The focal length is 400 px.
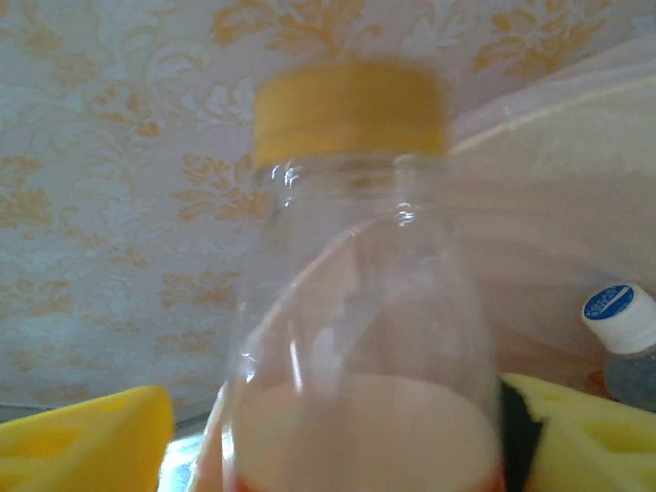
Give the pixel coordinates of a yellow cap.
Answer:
(351, 111)

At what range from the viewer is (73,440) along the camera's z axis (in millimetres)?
68

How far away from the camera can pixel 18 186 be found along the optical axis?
0.507ft

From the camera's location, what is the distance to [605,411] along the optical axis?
0.07m

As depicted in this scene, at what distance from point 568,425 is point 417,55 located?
124 millimetres

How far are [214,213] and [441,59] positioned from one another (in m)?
0.12

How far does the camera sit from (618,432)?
0.07 m

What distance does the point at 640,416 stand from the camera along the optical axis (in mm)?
68

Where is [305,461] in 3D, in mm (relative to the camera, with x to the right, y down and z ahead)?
(-3, 38, 71)

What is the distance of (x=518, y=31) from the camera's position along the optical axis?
143mm

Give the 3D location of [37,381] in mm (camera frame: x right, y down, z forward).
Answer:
(-231, 109, 323)

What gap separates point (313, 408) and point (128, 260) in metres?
0.17

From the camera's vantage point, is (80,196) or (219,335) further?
(219,335)

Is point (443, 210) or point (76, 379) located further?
point (76, 379)

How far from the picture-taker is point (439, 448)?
0.235 ft

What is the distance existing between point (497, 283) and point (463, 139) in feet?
0.30

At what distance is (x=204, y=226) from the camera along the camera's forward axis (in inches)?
7.86

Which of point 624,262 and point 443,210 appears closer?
point 443,210
